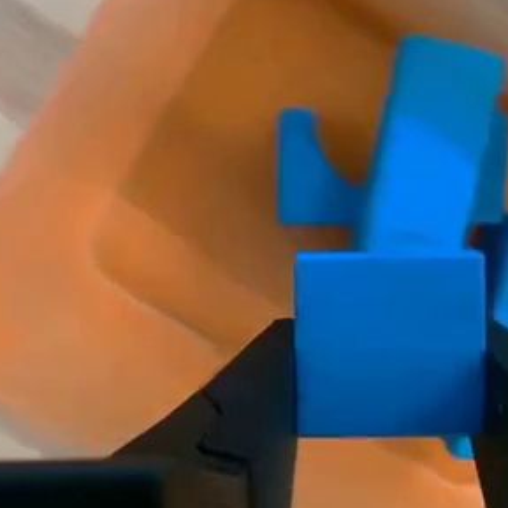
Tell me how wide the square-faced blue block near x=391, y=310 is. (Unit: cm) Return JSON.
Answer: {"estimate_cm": 3}
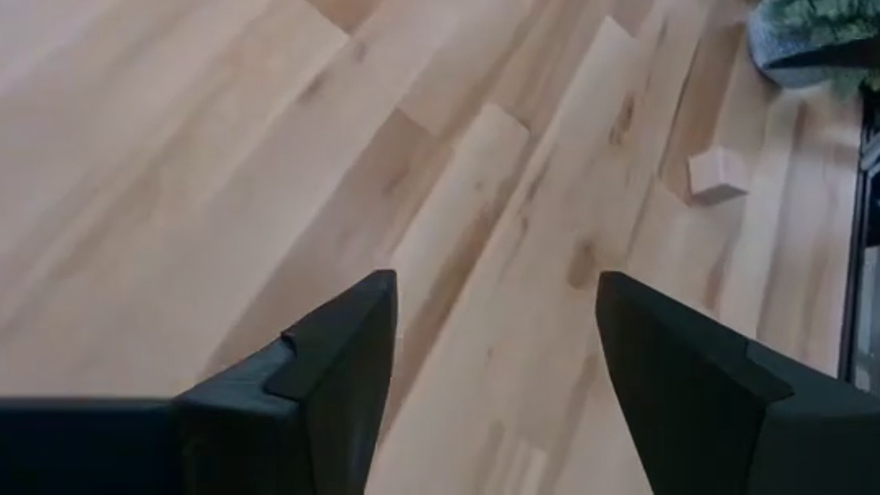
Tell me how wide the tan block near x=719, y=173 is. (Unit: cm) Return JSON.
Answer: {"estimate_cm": 4}
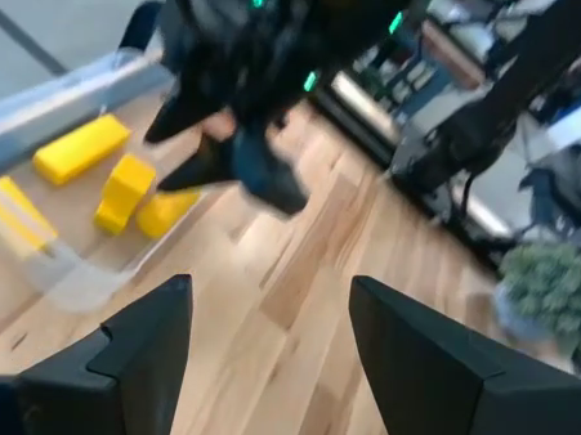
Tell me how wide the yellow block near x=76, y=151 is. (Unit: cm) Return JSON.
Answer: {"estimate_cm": 3}
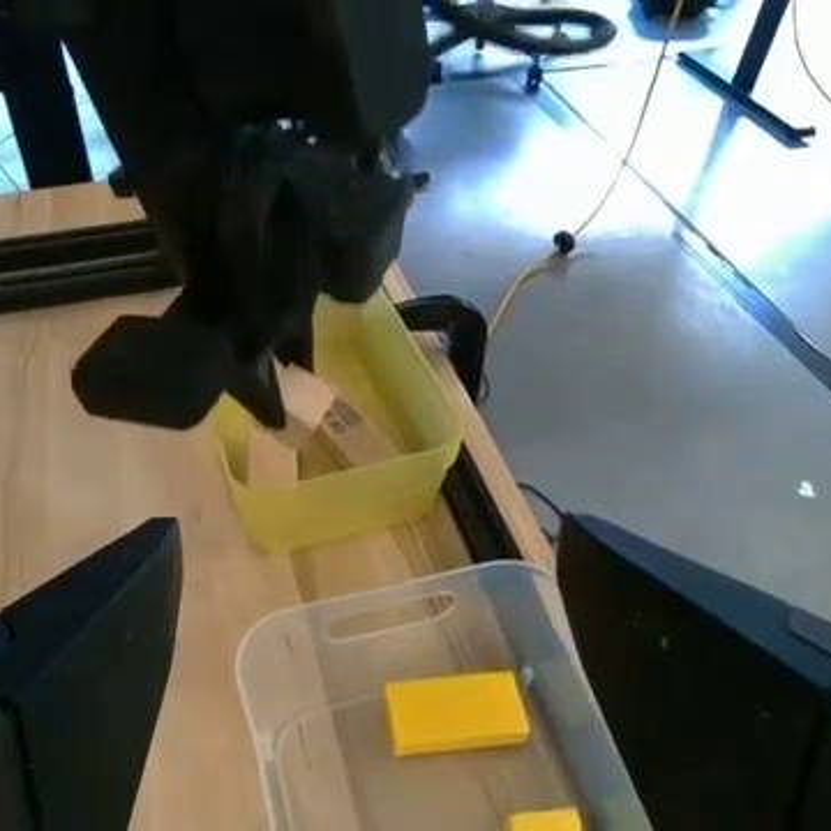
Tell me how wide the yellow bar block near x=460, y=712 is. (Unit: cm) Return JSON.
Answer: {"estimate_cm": 3}
